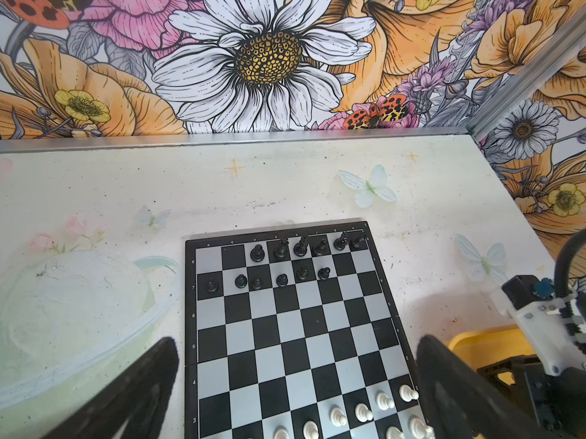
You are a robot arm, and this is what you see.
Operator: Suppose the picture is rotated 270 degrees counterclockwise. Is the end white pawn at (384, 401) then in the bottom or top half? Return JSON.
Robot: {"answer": "bottom"}
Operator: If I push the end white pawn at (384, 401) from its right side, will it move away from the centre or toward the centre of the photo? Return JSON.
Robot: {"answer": "toward the centre"}
